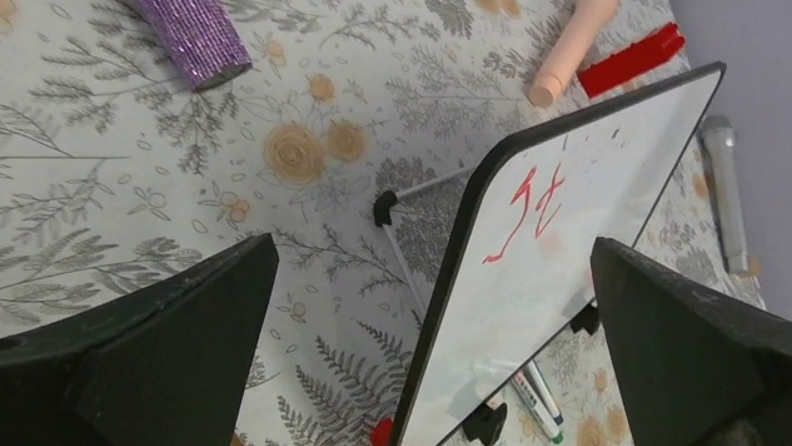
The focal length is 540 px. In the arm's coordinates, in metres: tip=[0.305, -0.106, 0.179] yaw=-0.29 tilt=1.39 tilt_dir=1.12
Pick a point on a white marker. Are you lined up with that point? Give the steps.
White marker: at (526, 391)
Spot straight below the gripper: (208, 334)
Gap right in the image ≈ 0.228 m
Gap up in the image ≈ -0.015 m
Image right, in the arm's axes = (cos(yaw), sin(yaw)) = (cos(-0.29), sin(-0.29)) = (0.958, -0.286)
Image up, in the arm's axes = (-sin(yaw), cos(yaw)) = (0.286, 0.958)
Move = gap right × image right + gap up × image up = 0.228 × (0.958, -0.286) + (-0.015) × (0.286, 0.958) = (0.214, -0.080) m
Target = tip + move = (0.305, -0.106) + (0.214, -0.080) = (0.519, -0.186) m
Length of the move = √(0.214² + (-0.080)²) = 0.228 m
Lined up (within 0.02 m)? 0.228 ≥ 0.02, so no
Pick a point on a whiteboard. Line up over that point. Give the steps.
Whiteboard: at (566, 184)
Spot straight below the gripper: (208, 334)
Gap right in the image ≈ 0.095 m
Gap up in the image ≈ 0.056 m
Image right, in the arm's axes = (cos(yaw), sin(yaw)) = (cos(-0.29), sin(-0.29)) = (0.958, -0.286)
Image up, in the arm's axes = (-sin(yaw), cos(yaw)) = (0.286, 0.958)
Move = gap right × image right + gap up × image up = 0.095 × (0.958, -0.286) + 0.056 × (0.286, 0.958) = (0.107, 0.026) m
Target = tip + move = (0.305, -0.106) + (0.107, 0.026) = (0.412, -0.080) m
Length of the move = √(0.107² + 0.026²) = 0.110 m
Already lined up (within 0.02 m)? 0.110 ≥ 0.02, so no
